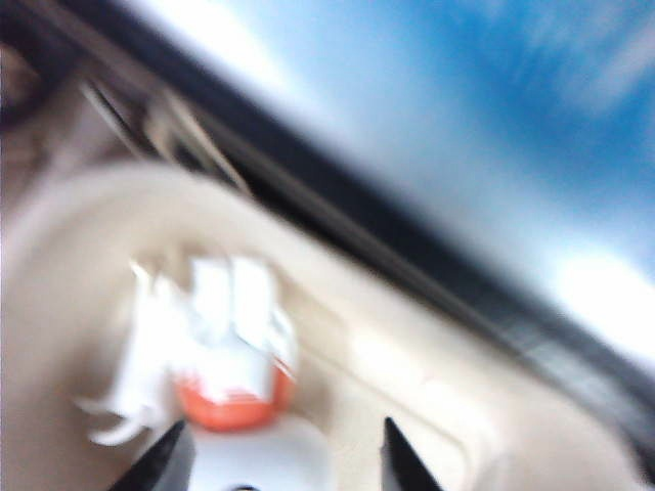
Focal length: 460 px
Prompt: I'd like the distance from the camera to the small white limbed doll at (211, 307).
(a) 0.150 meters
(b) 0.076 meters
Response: (a)

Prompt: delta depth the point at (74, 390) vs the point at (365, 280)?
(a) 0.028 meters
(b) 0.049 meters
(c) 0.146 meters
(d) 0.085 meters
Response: (a)

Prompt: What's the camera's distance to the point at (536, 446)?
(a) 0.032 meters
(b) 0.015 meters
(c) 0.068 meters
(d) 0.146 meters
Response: (d)

